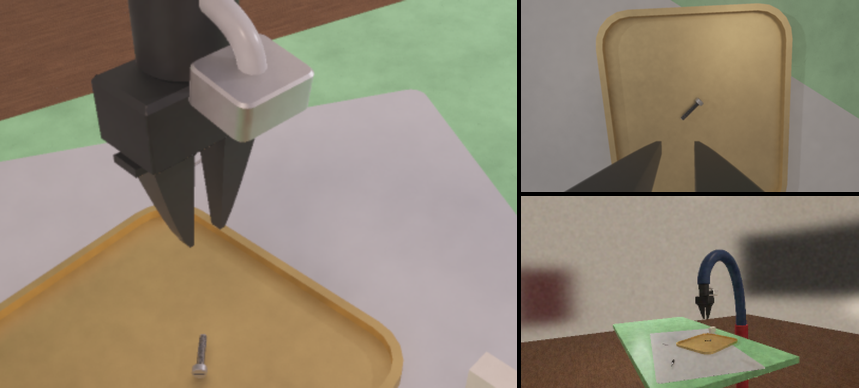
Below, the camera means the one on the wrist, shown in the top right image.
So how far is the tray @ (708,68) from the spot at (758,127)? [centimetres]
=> That's roughly 10.7 cm.
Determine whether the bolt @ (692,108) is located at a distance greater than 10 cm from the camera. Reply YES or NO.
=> YES.
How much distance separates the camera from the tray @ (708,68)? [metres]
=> I'd say 0.247 m.
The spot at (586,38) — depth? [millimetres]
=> Approximately 238 mm.
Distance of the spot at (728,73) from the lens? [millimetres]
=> Roughly 249 mm.
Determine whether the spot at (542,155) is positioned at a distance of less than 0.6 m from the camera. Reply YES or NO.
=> YES.
